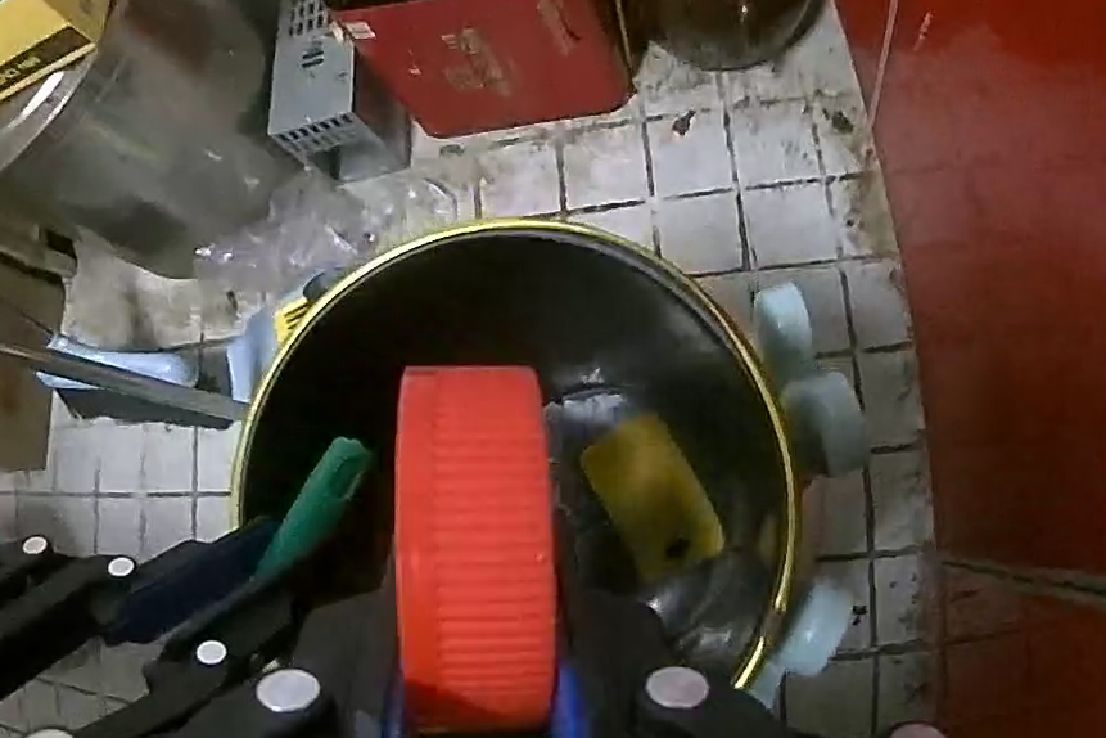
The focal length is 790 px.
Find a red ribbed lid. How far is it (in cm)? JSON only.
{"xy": [475, 547], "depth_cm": 9.2}
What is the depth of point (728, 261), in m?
0.787
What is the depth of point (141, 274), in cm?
105.5
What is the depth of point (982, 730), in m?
0.427
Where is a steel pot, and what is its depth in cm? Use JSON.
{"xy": [145, 122], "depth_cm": 75.7}
